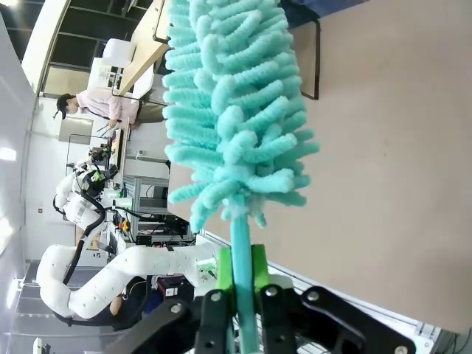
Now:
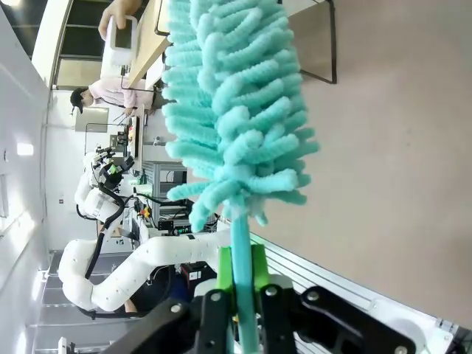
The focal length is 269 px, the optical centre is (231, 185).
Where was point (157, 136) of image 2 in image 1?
[140, 149]
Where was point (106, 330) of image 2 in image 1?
[80, 343]
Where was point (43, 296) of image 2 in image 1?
[18, 304]
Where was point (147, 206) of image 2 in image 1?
[125, 219]
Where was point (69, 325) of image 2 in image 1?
[43, 336]
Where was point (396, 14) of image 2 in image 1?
[379, 34]
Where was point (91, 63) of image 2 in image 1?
[79, 73]
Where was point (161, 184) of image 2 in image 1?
[140, 199]
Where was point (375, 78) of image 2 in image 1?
[355, 94]
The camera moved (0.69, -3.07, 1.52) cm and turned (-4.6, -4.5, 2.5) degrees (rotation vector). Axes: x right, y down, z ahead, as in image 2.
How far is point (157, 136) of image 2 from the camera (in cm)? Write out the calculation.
Match in image 1: (140, 149)
Lens distortion: small
With the camera's turn undone = (140, 149) rotated by (4.6, 4.5, -2.5) degrees = (160, 131)
Disparity in y = 131 - 136 = -5 px, too small to triangulate
Estimated depth: about 333.4 cm
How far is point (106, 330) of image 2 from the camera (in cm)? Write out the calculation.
Match in image 1: (80, 343)
Lens distortion: too large to triangulate
Estimated depth: about 357.8 cm
